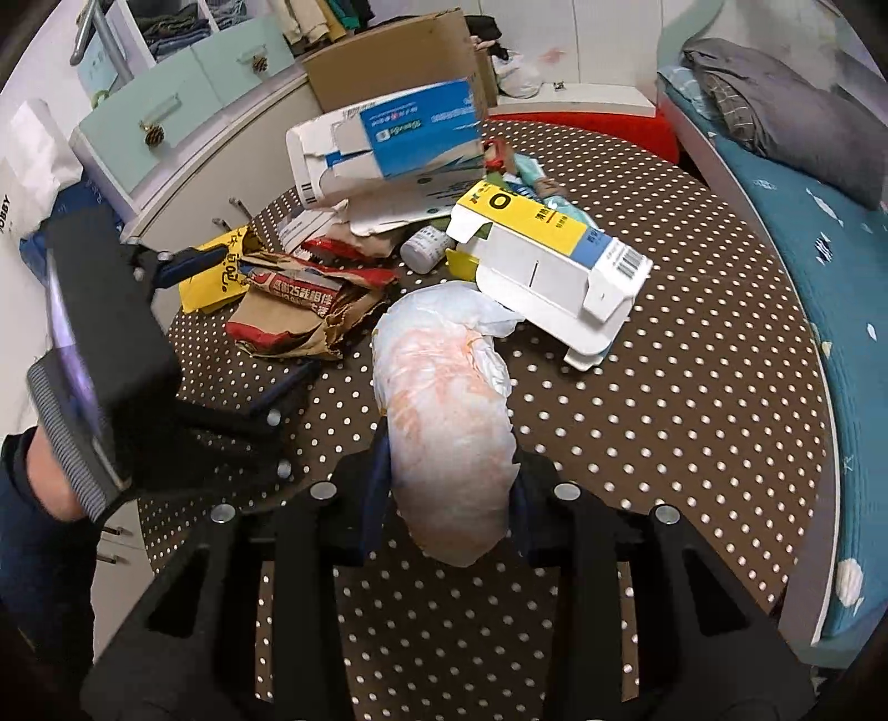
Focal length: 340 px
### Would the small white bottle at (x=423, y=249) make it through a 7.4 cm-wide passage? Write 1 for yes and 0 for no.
1

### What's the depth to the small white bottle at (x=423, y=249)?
20.8 cm

